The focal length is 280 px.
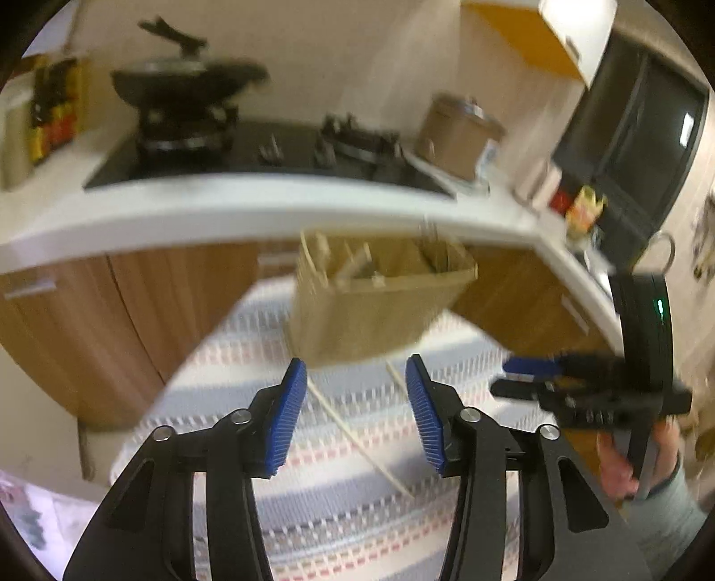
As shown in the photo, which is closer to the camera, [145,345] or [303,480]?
[303,480]

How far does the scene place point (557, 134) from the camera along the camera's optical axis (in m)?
0.913

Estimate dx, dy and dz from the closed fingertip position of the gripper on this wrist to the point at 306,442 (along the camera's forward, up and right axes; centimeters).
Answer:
(11.2, -11.1, -5.0)

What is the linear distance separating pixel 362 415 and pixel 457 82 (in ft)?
3.811

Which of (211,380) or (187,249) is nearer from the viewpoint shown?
(211,380)

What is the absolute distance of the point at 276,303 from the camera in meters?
0.350

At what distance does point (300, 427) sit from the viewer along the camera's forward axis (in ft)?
0.828

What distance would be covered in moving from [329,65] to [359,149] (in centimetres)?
39.3

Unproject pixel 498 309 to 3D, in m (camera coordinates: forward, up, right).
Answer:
(0.908, -0.049, 0.516)

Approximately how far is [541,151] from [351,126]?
1.034m

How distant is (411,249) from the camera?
1.014ft

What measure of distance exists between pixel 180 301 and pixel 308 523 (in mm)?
364

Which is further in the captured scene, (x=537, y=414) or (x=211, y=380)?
(x=537, y=414)

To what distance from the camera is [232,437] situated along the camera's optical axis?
0.066 metres

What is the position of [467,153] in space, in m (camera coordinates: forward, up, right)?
(0.678, 0.417, 0.323)

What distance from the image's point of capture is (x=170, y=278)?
33.6 cm

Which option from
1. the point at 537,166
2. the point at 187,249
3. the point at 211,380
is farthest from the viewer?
the point at 537,166

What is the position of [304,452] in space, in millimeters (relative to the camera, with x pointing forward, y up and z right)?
(235, -154, -51)

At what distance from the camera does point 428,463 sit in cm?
25.7

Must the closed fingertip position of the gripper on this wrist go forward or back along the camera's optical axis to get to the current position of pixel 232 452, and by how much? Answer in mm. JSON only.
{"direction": "back", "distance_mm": 70}

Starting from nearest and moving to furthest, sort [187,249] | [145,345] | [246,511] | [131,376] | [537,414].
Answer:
1. [246,511]
2. [187,249]
3. [537,414]
4. [145,345]
5. [131,376]

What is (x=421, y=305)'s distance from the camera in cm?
27.8

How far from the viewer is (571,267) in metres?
0.628

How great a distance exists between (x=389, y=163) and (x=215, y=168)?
40.1 cm

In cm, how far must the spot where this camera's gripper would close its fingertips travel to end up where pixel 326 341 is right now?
14.4

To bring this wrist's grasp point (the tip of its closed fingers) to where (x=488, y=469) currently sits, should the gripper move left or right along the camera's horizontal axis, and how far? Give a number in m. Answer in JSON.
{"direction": "right", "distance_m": 0.035}

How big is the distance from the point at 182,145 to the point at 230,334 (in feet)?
1.147
